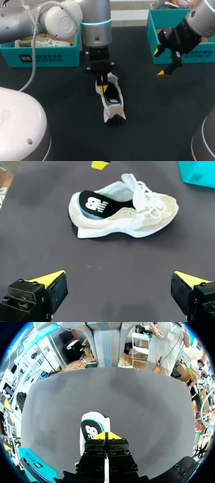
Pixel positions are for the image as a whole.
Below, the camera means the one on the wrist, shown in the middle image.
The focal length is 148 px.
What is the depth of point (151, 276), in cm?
35.4
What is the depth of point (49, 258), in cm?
34.9
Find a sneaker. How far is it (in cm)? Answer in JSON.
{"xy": [124, 212], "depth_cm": 30.0}
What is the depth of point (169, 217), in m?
0.367
